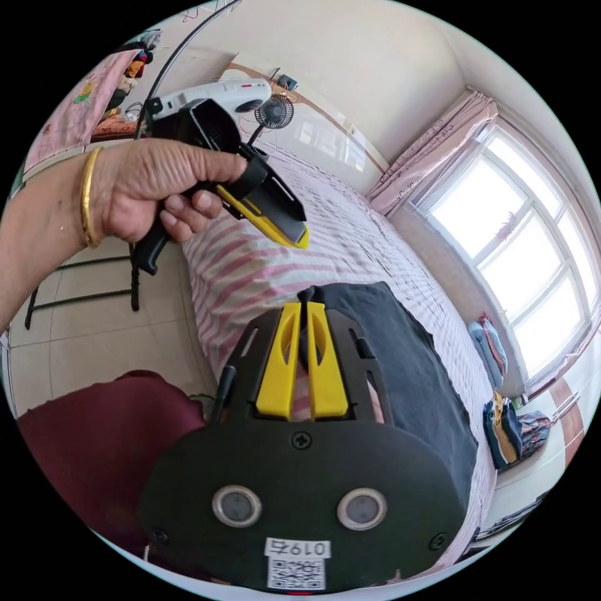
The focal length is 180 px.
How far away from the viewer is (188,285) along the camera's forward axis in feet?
3.673

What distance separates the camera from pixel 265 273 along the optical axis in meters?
0.347

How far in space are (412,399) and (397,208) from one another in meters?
3.289

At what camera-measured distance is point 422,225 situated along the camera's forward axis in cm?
235.5

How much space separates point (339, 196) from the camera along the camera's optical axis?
144.2 centimetres

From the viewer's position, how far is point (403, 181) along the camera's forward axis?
7.036 feet

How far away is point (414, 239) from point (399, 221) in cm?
42.6

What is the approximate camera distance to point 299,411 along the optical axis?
0.842 ft

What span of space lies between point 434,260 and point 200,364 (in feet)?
10.736

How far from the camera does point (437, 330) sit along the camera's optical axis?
0.802 metres

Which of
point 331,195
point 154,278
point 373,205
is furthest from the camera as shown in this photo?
point 373,205

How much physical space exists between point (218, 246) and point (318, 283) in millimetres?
264

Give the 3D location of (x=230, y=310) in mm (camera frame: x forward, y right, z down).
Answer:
(344, -145, 11)

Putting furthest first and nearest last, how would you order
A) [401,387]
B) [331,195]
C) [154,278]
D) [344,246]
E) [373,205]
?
[373,205], [331,195], [154,278], [344,246], [401,387]

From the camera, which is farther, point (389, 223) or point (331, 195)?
point (389, 223)

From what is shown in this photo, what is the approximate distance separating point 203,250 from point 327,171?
230.3cm

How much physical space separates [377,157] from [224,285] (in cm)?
313.2

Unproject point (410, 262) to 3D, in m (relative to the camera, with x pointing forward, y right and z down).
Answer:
(1.499, 1.072, -0.412)

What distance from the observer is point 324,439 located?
0.046 m

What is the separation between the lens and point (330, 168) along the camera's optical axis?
6.305ft

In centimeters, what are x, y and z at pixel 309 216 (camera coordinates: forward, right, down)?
(68.4, 3.5, -37.0)

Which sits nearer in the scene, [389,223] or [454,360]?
[454,360]

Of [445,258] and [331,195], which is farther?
[445,258]
